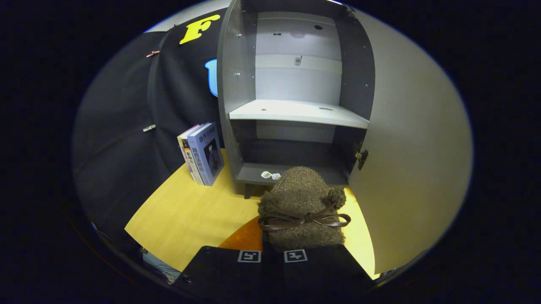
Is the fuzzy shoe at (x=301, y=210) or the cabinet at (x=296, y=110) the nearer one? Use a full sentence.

Looking at the fuzzy shoe at (x=301, y=210) and the cabinet at (x=296, y=110), what sits nearer the lens is the fuzzy shoe.

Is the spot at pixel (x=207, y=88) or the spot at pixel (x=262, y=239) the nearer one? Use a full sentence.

Looking at the spot at pixel (x=207, y=88) and the spot at pixel (x=262, y=239), what sits nearer the lens is the spot at pixel (x=262, y=239).

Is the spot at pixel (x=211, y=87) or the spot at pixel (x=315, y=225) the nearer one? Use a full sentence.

Looking at the spot at pixel (x=211, y=87) and the spot at pixel (x=315, y=225), what sits nearer the lens is the spot at pixel (x=315, y=225).

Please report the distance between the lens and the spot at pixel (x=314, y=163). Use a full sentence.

Judging by eye, the spot at pixel (x=314, y=163) is 45.1 centimetres from the camera.

